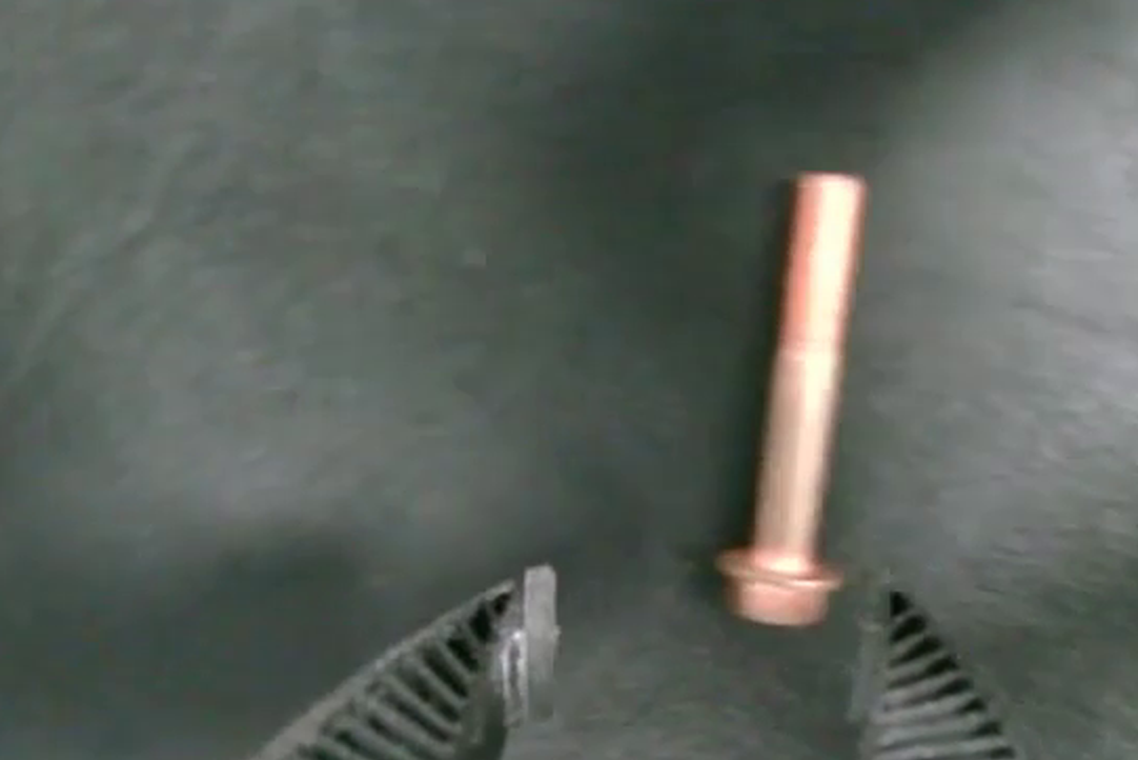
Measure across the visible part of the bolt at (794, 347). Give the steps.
Physical span ≈ 7.7 cm
Opposite edges: (775, 624), (807, 173)
Span in the image = √((807 − 775)² + (624 − 173)²) = 452 px
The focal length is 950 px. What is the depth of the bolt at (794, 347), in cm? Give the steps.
Distance from the camera = focal length × physical span ÷ span in the image = 950 × 7.7 ÷ 452 = 16.2 cm
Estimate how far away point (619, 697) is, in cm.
18.6
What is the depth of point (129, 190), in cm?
17.0
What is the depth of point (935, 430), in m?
0.17
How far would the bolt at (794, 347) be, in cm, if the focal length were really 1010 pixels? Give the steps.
Distance from the camera = focal length × physical span ÷ span in the image = 1010 × 7.7 ÷ 452 = 17.2 cm
